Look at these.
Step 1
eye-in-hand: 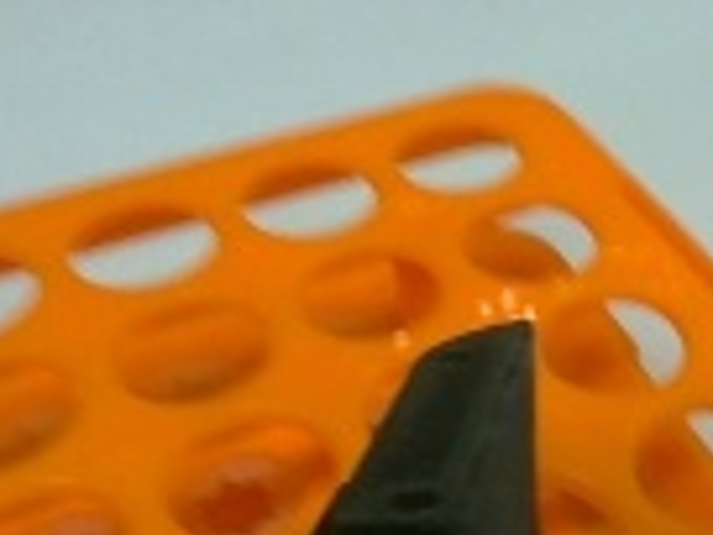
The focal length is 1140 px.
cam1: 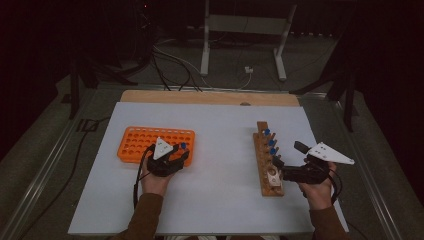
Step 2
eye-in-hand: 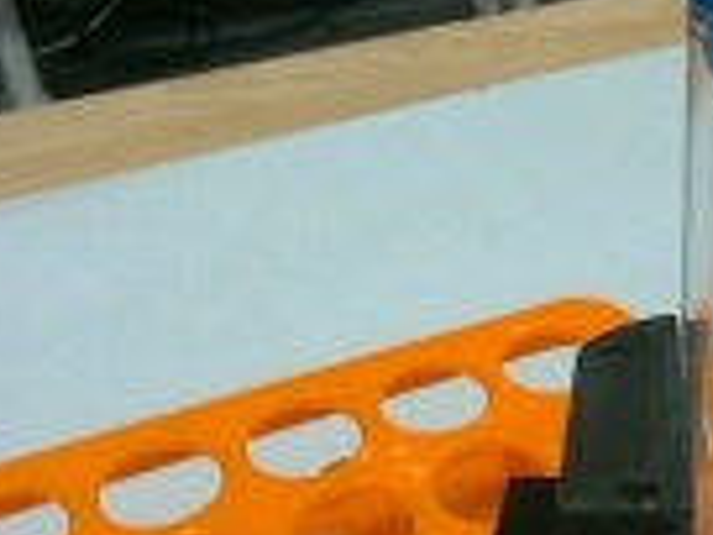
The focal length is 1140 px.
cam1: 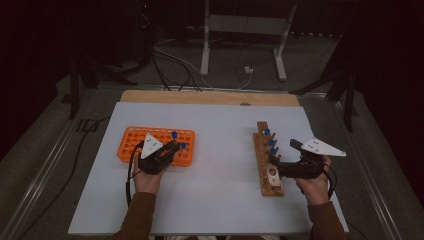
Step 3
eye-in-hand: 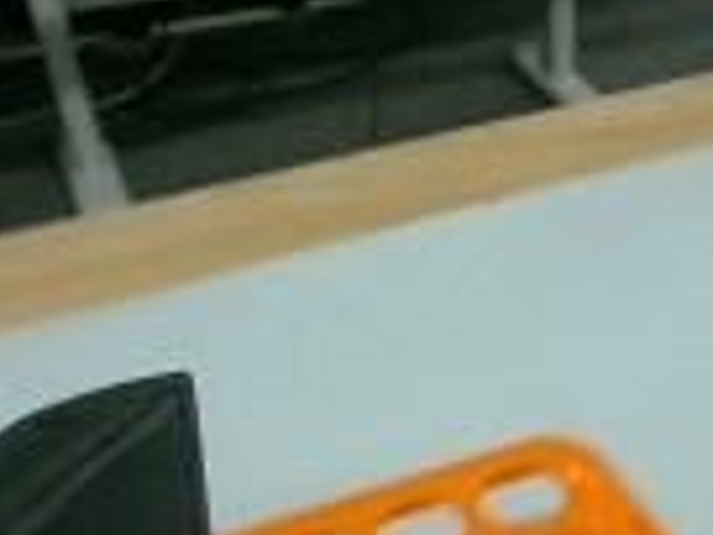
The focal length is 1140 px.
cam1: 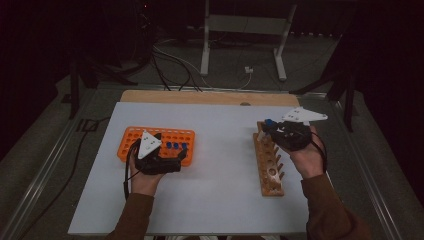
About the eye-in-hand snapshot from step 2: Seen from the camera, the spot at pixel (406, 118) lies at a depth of 0.383 meters.
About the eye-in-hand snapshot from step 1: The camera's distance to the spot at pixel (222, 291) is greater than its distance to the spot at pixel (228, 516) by 0.023 meters.
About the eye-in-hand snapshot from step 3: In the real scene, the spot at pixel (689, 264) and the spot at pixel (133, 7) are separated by 1.907 meters, point to point.
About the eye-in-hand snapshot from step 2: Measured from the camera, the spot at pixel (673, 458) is 0.077 meters away.
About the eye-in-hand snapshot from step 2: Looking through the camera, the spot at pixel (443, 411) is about 0.229 meters away.
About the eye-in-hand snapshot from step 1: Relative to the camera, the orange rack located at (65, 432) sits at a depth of 0.139 meters.
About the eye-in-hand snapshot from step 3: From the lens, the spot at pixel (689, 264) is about 0.387 meters away.
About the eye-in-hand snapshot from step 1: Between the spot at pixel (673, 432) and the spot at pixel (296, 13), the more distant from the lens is the spot at pixel (296, 13).
